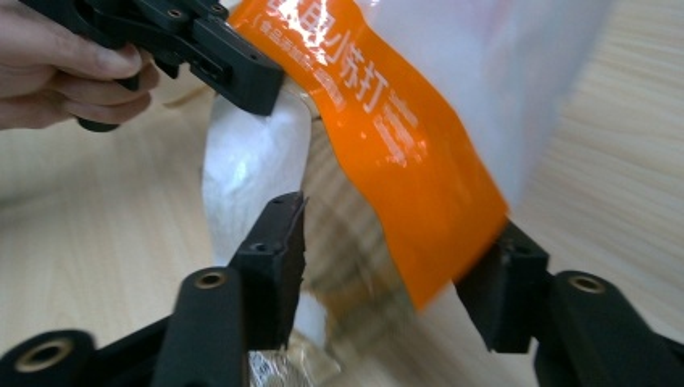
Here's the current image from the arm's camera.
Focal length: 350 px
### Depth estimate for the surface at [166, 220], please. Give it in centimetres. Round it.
approximately 22 centimetres

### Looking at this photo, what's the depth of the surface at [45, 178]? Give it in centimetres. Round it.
approximately 30 centimetres

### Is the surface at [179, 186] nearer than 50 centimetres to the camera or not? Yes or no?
yes

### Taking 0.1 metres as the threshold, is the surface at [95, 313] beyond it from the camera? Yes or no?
yes

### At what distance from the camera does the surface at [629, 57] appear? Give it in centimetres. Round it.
approximately 20 centimetres

